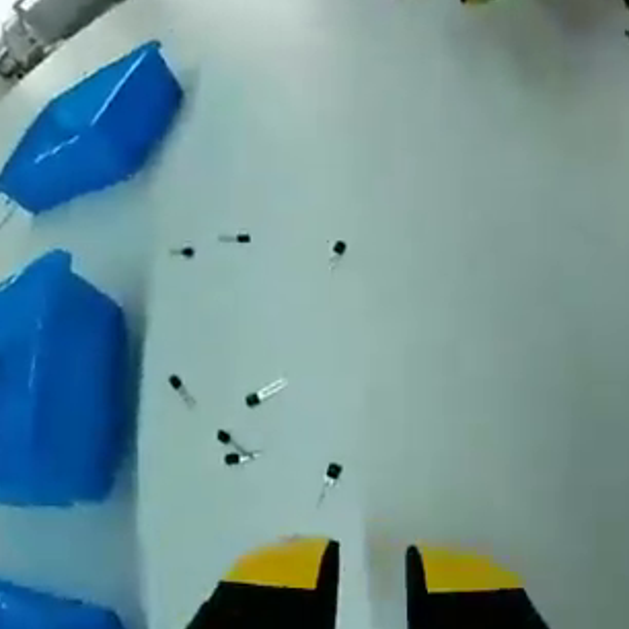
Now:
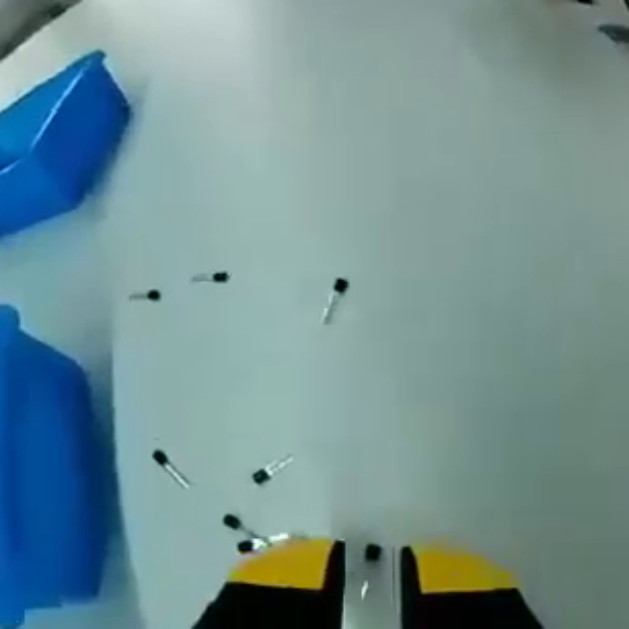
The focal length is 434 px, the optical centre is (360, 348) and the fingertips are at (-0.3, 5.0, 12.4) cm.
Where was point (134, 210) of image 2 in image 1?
[181, 181]
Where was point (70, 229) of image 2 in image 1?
[125, 195]
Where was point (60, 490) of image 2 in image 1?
[89, 403]
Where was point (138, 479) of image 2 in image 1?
[156, 401]
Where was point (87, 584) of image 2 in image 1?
[101, 485]
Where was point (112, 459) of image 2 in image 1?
[137, 383]
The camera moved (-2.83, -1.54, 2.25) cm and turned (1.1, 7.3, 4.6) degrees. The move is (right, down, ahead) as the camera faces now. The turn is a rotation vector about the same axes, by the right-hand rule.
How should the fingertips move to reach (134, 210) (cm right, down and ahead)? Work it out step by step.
Match in image 1: (181, 181)
Lens distortion: too large to triangulate
Depth by eye ≈ 20.7 cm
Right of the camera ≈ -12.4 cm
Down from the camera ≈ -7.6 cm
From the fingertips = (right, down, depth) − fingertips = (-12.4, -7.6, 20.7) − (-0.3, 5.0, 12.4) = (-12.1, -12.6, 8.3) cm
Between the fingers? no
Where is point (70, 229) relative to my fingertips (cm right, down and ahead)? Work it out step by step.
Match in image 1: (125, 195)
Lens distortion: too large to triangulate
Depth by eye ≈ 21.7 cm
Right of the camera ≈ -17.9 cm
Down from the camera ≈ -7.4 cm
From the fingertips = (right, down, depth) − fingertips = (-17.9, -7.4, 21.7) − (-0.3, 5.0, 12.4) = (-17.6, -12.4, 9.3) cm
Between the fingers? no
